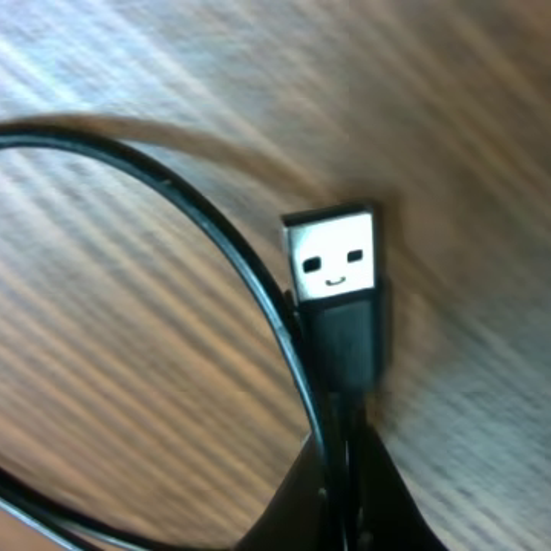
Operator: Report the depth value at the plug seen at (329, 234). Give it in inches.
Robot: approximately 3 in
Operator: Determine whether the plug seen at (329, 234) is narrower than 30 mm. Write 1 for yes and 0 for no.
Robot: 1
